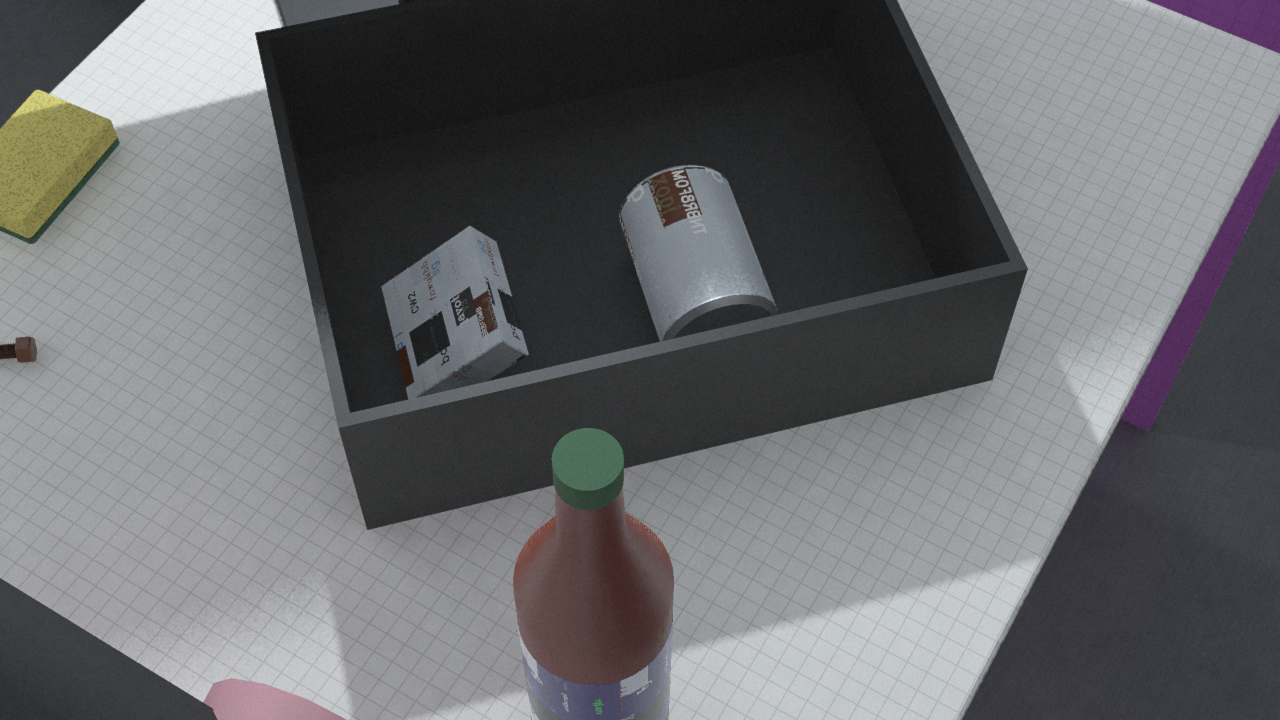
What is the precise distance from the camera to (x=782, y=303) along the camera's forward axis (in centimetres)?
113.4

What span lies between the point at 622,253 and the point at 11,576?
42.8 centimetres

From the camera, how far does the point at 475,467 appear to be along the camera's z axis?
1.021 m

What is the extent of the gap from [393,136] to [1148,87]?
0.532 metres

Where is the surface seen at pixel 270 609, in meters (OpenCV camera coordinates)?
(-0.215, 0.145, 1.020)

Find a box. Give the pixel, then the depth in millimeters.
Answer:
(454, 316), 1069 millimeters

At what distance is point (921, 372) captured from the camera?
107.2 cm

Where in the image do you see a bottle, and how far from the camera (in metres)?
(594, 596), 0.786 metres

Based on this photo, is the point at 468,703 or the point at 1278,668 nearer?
the point at 468,703

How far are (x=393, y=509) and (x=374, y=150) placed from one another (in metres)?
0.288

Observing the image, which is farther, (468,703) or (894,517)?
(894,517)

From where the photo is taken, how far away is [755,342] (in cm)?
99.1

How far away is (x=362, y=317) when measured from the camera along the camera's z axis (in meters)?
1.128

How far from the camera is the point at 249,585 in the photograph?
3.374ft

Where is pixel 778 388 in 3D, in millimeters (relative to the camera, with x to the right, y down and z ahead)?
(82, 17, 1041)

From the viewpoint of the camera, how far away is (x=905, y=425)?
3.569 feet

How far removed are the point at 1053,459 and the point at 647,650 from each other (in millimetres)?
361

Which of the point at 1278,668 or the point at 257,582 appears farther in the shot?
the point at 1278,668

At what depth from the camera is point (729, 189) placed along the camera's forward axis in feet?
3.639
